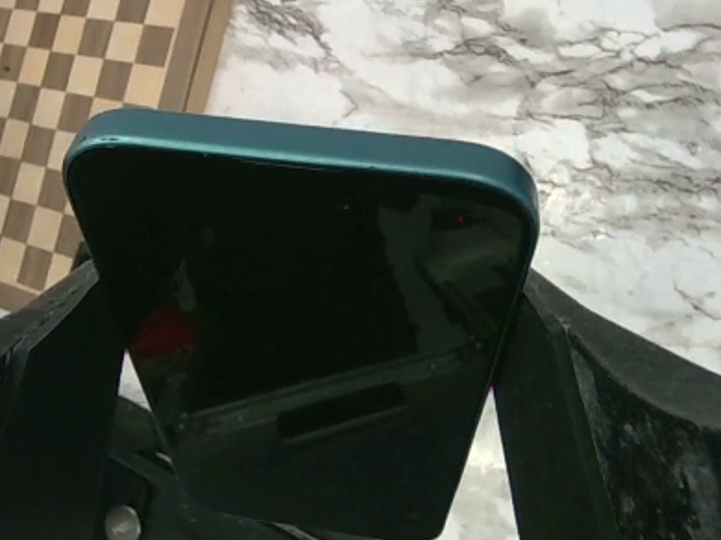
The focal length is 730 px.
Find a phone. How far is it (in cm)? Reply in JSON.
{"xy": [311, 283], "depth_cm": 11.8}
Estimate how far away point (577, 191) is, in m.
0.426
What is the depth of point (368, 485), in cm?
16.5
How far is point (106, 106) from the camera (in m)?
0.553
